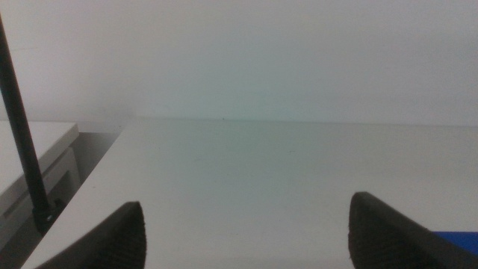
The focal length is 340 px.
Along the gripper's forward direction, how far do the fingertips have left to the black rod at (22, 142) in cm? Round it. 31 centimeters
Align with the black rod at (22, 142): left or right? Left
